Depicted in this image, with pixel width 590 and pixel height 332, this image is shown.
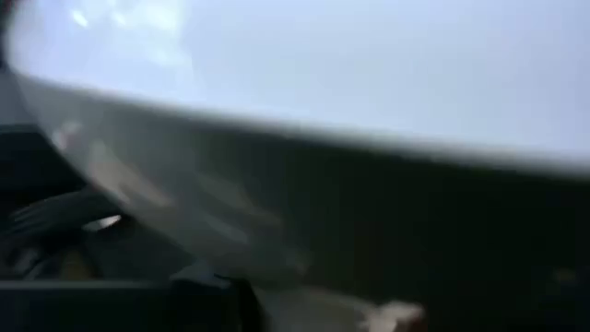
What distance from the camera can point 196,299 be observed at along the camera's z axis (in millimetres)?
40

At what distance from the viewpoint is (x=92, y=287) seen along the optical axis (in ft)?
0.113

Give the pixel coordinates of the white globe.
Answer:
(304, 64)

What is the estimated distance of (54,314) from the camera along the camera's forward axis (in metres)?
0.035

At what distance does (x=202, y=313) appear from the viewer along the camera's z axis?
41 mm

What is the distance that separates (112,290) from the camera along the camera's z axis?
0.113 feet

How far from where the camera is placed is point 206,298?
0.144 ft

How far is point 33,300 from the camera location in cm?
3.4
